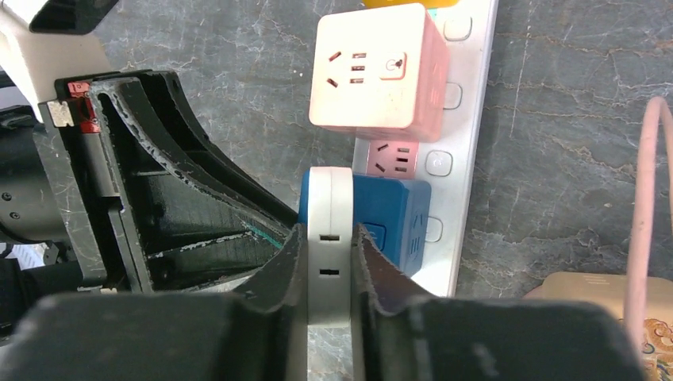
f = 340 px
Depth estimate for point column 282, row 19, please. 30.0 cm
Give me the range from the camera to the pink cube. 17.0 cm
